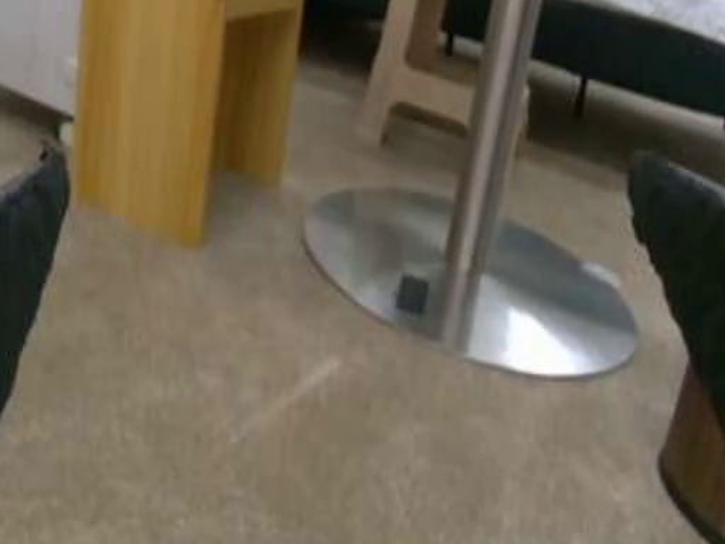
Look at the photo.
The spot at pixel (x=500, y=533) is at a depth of 70 centimetres.
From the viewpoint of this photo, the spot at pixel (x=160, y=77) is 97 centimetres away.
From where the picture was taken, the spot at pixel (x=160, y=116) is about 98 centimetres away.
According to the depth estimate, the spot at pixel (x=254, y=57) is 124 centimetres from the camera.
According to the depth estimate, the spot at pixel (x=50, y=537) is 56 centimetres from the camera.
